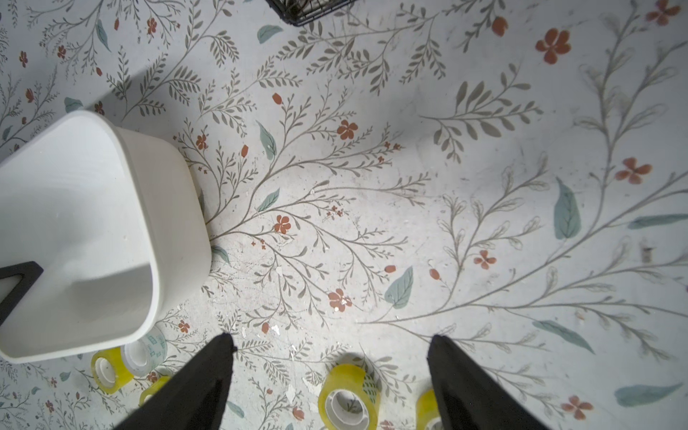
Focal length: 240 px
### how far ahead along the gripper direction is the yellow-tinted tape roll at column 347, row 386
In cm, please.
4.9 cm

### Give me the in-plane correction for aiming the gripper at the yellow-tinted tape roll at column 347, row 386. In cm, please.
right: 0.9 cm, down: 11.0 cm

